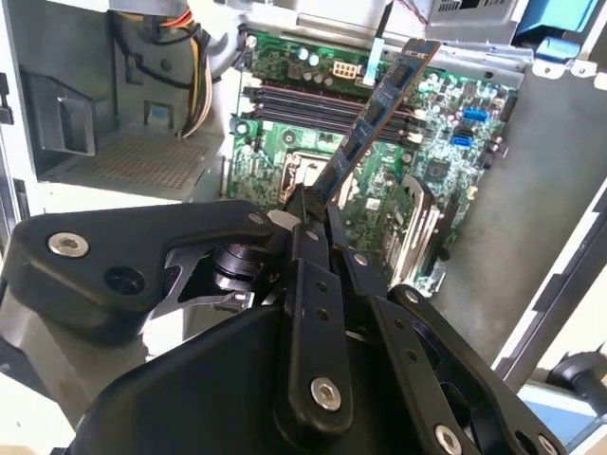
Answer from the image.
**Question:** Depth reading at the green motherboard near [417, 181]? Give it in inches.
**Answer:** 12.7 in.

**Question:** Nearer to camera: the memory stick near [375, 114], or the point at [480, 397]?
**Answer:** The point at [480, 397].

**Question:** Verify: the point at [258, 316] has smaller depth from the camera than the point at [451, 175]. (yes/no)
**Answer:** Yes.

**Question:** Next: the point at [39, 300] or the point at [180, 128], which is closer to the camera?
**Answer:** The point at [39, 300].

**Question:** Which one is more distant from the lens: the point at [305, 14] or the point at [179, 182]?
**Answer:** The point at [305, 14].

